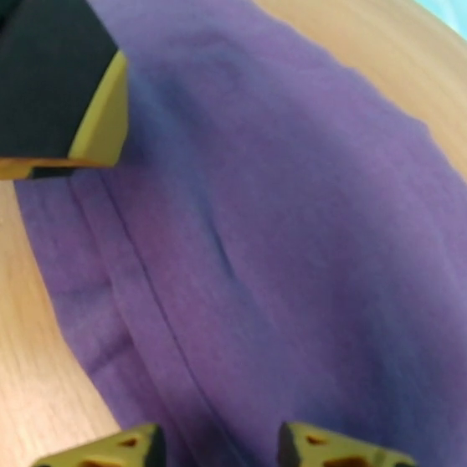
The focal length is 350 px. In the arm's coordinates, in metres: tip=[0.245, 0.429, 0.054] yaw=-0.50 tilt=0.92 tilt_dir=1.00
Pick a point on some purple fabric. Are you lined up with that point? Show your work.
Purple fabric: pixel (282, 257)
Where the gripper would land if lowered straight down: (220, 434)
Gap right in the picture ≈ 0.027 m
Gap up in the picture ≈ 0.074 m
Picture right, in the arm's axes = (cos(yaw), sin(yaw)) = (cos(-0.50), sin(-0.50)) = (0.878, -0.479)
Picture up, in the arm's axes = (-sin(yaw), cos(yaw)) = (0.479, 0.878)
Move = gap right × picture right + gap up × picture up = 0.027 × (0.878, -0.479) + 0.074 × (0.479, 0.878) = (0.059, 0.052) m
New position = tip + move = (0.245, 0.429) + (0.059, 0.052) = (0.304, 0.481) m
Distance to move = √(0.059² + 0.052²) = 0.079 m
Lined up (within 0.02 m)? 0.079 ≥ 0.02, so no
